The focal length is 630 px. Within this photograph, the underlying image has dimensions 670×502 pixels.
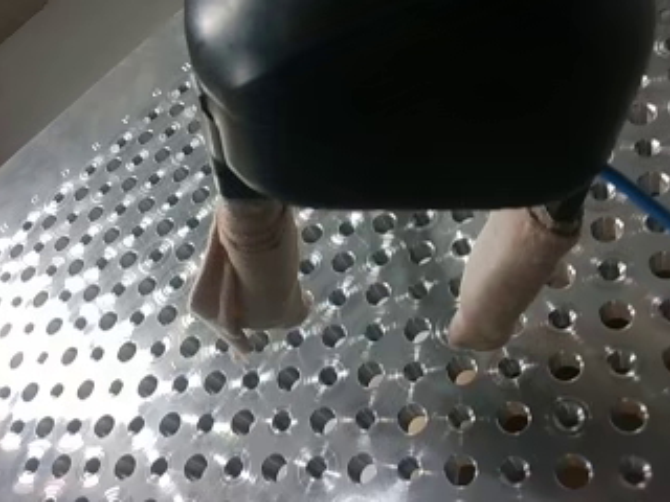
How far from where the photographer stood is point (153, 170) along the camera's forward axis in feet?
0.963

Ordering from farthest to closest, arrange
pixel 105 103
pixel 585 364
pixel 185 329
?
pixel 105 103 > pixel 185 329 > pixel 585 364

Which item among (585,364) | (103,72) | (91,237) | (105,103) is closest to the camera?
(585,364)

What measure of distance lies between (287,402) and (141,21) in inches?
73.03

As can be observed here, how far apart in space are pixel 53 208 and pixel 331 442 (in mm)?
197

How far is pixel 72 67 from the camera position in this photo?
186.7 cm

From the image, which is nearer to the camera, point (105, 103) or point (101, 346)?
point (101, 346)

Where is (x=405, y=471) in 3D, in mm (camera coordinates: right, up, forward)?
(19, -61, 173)

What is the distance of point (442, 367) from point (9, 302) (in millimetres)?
202

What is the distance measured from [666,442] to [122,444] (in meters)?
0.168

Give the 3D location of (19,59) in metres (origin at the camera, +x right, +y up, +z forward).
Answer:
(-0.994, 0.604, 2.057)

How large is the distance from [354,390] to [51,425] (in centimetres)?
12.0

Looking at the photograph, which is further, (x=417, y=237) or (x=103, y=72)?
(x=103, y=72)

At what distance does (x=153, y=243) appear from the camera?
0.874 ft

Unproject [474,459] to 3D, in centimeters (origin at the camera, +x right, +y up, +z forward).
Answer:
(3.7, -5.5, 16.7)

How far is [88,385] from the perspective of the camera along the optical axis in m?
0.239

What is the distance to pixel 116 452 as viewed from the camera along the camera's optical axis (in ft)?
0.710

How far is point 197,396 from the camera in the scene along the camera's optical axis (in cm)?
21.5

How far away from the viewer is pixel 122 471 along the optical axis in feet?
0.698

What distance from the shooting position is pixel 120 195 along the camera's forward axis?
11.53 inches

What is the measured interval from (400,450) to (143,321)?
0.118 metres

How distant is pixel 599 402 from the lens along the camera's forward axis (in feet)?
0.532

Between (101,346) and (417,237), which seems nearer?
(417,237)
